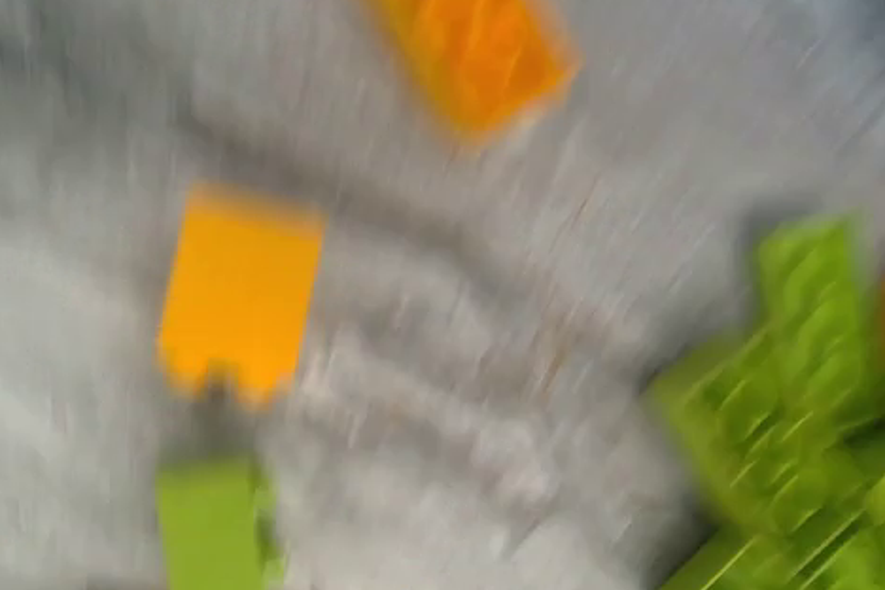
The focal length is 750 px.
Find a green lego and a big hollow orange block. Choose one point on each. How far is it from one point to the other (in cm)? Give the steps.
Green lego: pixel (832, 364), depth ≈ 22.0 cm
Big hollow orange block: pixel (235, 311), depth ≈ 16.9 cm
Gap in the image plane ≈ 16.7 cm
Depth gap = 22.0 - 16.9 = 5.1 cm
Straight-line distance = sqrt(gap in the image plane^2 + depth gap^2) = sqrt(16.7^2 + 5.1^2) = 17.5 cm
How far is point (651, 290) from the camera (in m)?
0.217
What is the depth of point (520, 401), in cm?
20.6
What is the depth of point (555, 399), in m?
0.209
